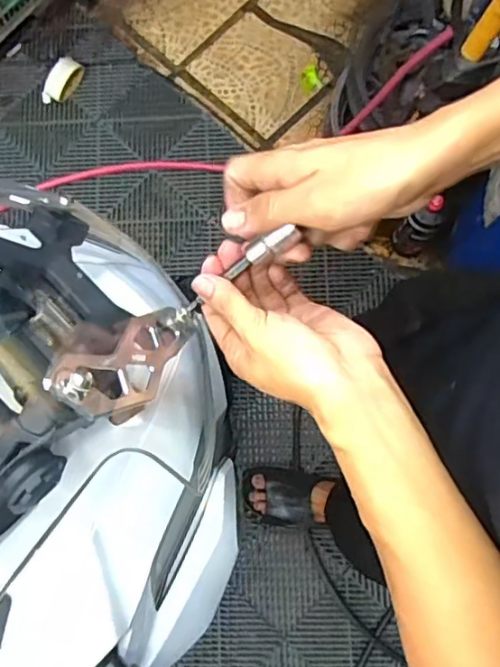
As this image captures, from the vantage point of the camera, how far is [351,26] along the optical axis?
5.330ft

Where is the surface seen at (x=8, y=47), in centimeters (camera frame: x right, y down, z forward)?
(-62.9, -73.6, 151.6)

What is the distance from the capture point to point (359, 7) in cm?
163.2

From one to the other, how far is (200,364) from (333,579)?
0.937m

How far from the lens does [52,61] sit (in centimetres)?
154.1

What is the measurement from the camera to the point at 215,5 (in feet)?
5.365

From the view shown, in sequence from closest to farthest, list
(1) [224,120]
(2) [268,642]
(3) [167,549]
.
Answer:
(3) [167,549] → (2) [268,642] → (1) [224,120]

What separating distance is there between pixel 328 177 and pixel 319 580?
1137 millimetres

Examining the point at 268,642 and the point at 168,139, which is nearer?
the point at 268,642

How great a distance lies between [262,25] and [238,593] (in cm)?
141.3

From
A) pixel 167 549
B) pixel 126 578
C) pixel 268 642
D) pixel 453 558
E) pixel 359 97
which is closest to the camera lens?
pixel 453 558

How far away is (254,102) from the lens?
156.5 centimetres

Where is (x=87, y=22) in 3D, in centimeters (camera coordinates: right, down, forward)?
(-43.0, -81.0, 156.4)

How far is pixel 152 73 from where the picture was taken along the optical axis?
61.25 inches

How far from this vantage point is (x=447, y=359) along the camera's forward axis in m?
0.508

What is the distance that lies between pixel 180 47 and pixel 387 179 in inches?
57.05

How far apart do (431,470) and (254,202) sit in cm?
19.2

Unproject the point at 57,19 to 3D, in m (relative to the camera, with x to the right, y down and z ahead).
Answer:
(-0.503, -0.806, 1.533)

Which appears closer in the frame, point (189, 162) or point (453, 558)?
point (453, 558)

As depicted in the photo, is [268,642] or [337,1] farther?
[337,1]

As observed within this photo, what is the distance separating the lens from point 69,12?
1.550 metres

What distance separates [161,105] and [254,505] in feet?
3.375

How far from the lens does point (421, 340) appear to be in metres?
0.586
